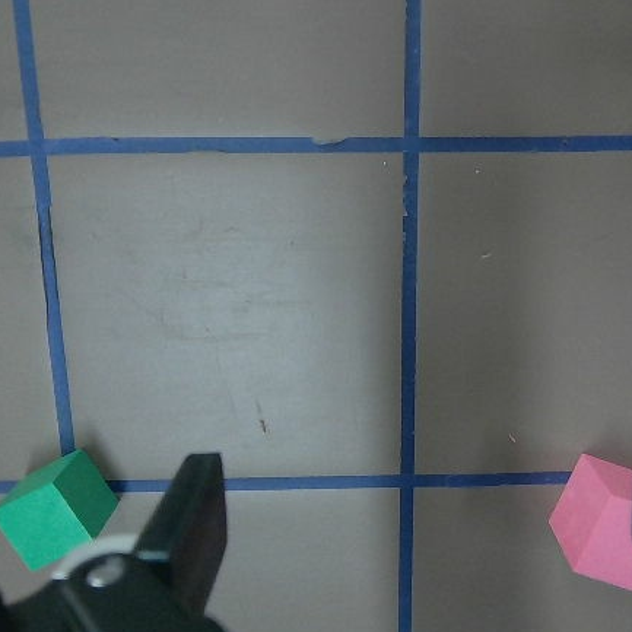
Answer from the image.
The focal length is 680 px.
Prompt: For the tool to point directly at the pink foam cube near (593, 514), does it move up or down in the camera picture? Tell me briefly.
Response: Move down in the image.

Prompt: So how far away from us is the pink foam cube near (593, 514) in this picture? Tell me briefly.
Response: Estimated at 446 mm.

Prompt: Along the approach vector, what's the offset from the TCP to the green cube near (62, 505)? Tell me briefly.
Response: 245 mm in the pointing direction.

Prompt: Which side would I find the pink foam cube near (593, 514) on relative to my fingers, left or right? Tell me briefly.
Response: Pretty sure it's right.

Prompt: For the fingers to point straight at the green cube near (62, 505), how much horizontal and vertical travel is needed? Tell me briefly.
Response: About 219 mm left and 146 mm down.

